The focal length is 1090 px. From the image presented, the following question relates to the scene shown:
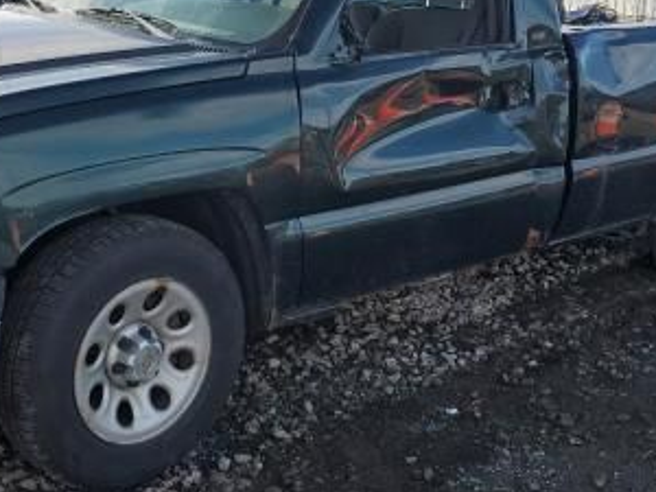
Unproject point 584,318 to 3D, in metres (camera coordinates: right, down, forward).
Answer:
(1.20, 0.33, 5.25)

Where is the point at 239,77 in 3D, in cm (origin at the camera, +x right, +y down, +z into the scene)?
(-28, -54, 344)

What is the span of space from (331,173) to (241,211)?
1.23ft

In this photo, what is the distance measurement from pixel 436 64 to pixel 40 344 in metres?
1.84

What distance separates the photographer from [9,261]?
292cm

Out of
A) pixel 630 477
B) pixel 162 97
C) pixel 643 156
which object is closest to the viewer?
pixel 162 97

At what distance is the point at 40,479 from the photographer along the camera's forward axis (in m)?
3.42

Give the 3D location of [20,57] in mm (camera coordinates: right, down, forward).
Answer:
(-974, -596, 3368)

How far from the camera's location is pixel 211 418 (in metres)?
3.56

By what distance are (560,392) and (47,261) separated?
2.28 metres

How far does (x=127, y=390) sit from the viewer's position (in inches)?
132

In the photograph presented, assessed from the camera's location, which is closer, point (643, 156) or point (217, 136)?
point (217, 136)

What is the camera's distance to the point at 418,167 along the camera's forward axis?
401 cm

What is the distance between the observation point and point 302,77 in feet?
11.8

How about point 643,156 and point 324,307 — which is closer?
point 324,307

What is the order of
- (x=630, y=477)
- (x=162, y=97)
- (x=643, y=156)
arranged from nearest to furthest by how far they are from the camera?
(x=162, y=97), (x=630, y=477), (x=643, y=156)

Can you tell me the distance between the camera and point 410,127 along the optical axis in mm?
3976

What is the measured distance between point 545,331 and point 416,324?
591mm

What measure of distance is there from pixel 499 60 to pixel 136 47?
150 centimetres

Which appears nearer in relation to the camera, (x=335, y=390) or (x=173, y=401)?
(x=173, y=401)

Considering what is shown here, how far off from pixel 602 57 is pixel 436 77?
1.12 m

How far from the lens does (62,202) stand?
2.98m

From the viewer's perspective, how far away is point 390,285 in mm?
4086
